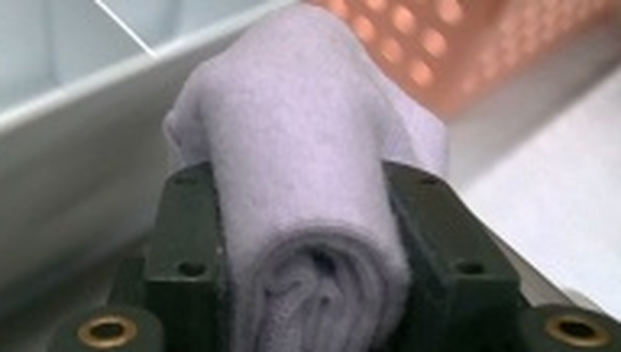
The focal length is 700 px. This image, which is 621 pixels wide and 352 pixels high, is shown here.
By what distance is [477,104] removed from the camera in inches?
12.19

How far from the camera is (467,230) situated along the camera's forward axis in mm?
84

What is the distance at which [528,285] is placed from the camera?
0.253 m

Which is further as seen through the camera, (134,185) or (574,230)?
(574,230)

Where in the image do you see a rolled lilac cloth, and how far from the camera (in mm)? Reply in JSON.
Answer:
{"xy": [318, 195], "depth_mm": 86}

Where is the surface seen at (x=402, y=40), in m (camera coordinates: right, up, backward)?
(0.034, 0.052, -0.275)

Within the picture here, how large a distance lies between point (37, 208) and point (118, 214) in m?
0.040

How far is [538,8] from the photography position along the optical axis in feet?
0.896

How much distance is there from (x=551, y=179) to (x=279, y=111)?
0.218 meters

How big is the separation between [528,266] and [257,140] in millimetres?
188

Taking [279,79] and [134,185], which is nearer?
[279,79]

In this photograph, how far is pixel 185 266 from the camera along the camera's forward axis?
0.075 metres

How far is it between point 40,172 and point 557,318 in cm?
12.9

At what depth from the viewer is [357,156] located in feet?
0.312

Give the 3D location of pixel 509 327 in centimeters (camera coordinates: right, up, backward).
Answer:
(2.0, -1.6, -7.5)

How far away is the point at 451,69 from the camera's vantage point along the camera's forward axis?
0.268 meters

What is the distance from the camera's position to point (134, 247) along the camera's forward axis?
221 mm

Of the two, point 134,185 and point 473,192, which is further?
point 473,192
